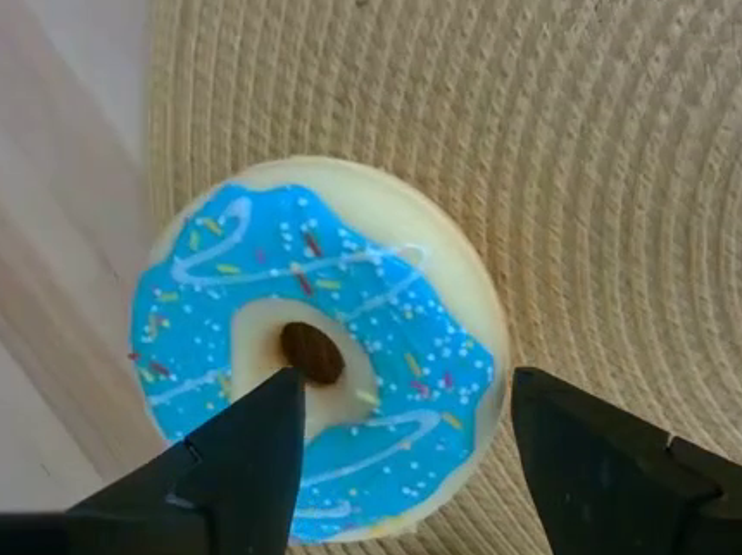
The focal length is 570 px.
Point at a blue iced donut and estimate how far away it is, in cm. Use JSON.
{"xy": [268, 262], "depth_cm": 10.7}
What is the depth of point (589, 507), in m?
0.078
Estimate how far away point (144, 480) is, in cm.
6.4
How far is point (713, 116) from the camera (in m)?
0.104
